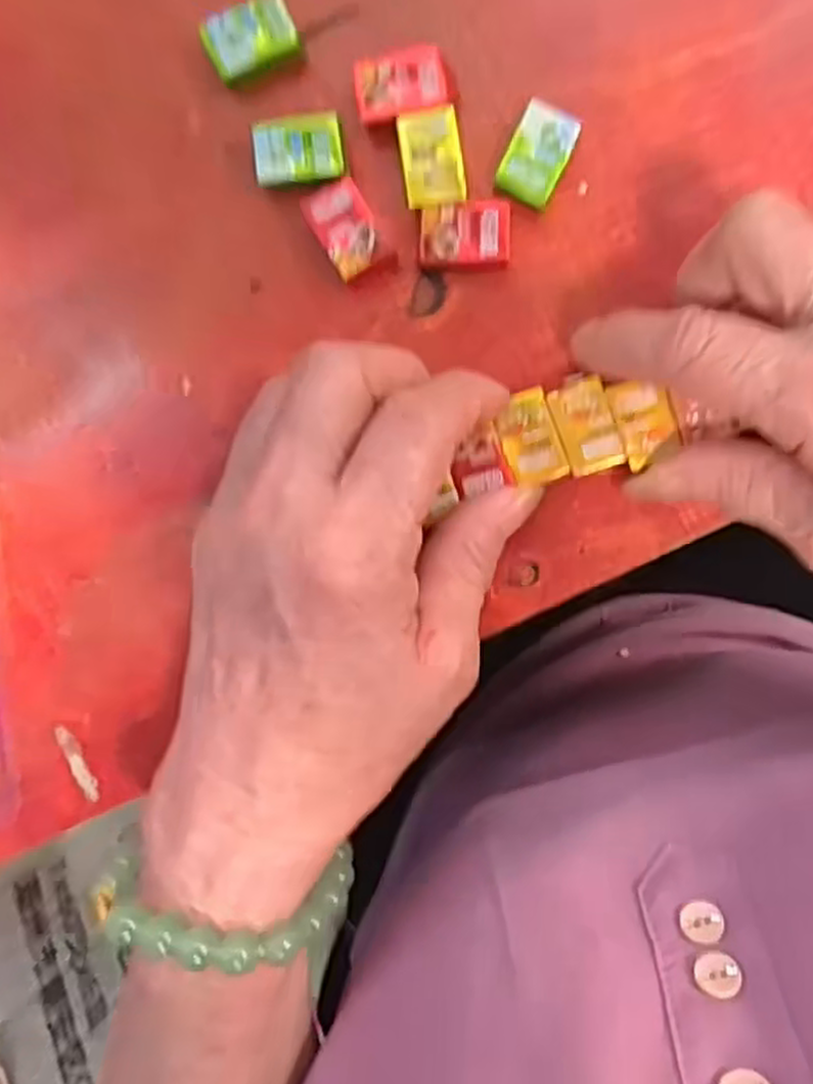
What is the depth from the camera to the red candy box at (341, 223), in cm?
22.5
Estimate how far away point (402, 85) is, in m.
0.218
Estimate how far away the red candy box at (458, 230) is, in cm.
22.5
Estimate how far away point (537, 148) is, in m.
0.220
